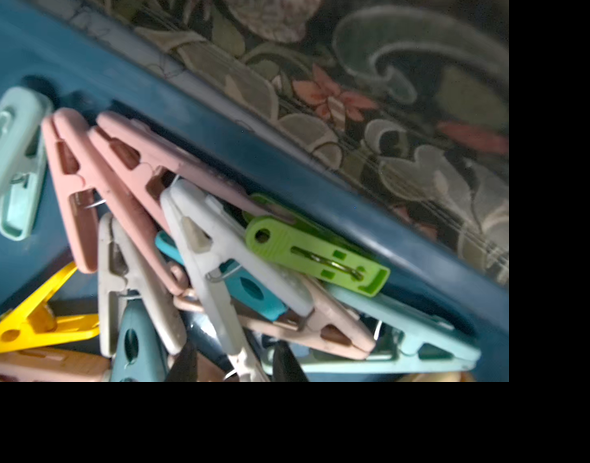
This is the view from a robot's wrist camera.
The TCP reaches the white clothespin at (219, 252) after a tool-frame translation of 0 in to the left, 1 in up and 1 in forward.
